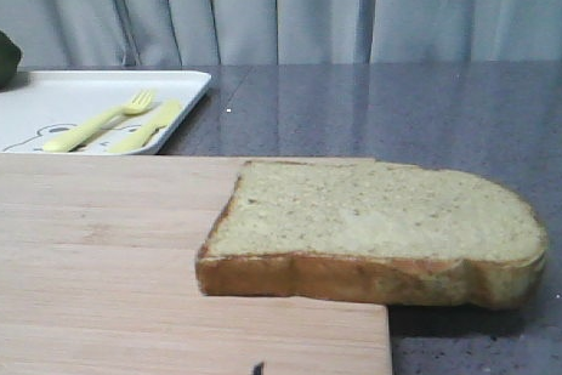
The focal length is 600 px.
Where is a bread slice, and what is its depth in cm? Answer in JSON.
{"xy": [363, 231], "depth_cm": 25.6}
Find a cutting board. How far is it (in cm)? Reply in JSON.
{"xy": [26, 300], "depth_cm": 25.4}
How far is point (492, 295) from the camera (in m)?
0.234
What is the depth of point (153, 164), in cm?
39.1
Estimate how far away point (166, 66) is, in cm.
75.5
